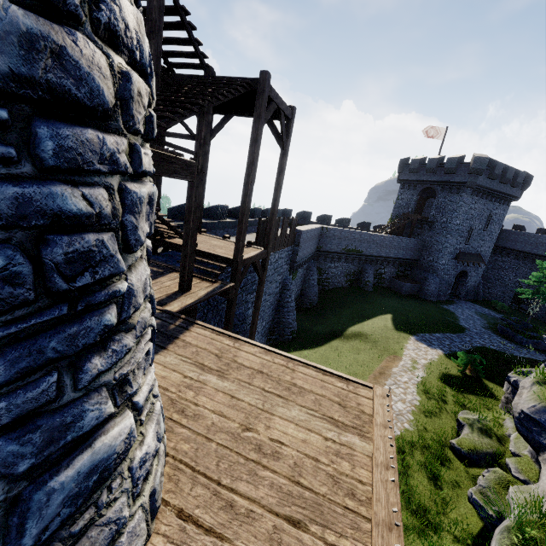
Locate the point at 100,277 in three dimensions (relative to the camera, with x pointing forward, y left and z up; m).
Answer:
(1.73, 1.10, -0.03)

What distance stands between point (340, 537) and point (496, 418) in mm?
14544

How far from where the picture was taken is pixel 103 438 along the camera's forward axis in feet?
6.57

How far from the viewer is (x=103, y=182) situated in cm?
164

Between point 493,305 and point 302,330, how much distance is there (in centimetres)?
2850

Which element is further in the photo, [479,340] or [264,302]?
[479,340]

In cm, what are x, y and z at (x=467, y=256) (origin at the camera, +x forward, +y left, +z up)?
(3488, -2479, 213)

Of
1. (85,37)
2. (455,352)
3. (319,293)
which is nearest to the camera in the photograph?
(85,37)

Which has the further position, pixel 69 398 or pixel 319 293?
pixel 319 293

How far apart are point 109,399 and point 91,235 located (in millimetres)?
1242

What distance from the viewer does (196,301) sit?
7465mm

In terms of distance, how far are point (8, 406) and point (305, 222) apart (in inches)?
1250

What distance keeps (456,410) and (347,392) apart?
12.9 meters

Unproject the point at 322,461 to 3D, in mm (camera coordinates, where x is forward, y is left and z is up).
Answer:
(3490, -627, -2405)

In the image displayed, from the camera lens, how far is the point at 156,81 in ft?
23.5

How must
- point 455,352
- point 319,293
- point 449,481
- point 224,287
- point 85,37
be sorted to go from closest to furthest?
point 85,37, point 224,287, point 449,481, point 455,352, point 319,293

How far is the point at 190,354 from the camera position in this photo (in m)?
5.10

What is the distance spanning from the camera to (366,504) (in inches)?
120

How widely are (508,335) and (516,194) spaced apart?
2052 centimetres

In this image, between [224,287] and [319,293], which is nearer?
[224,287]

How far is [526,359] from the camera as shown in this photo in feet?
62.6

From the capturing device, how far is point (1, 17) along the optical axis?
1055mm

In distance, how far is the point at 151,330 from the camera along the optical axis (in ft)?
9.10
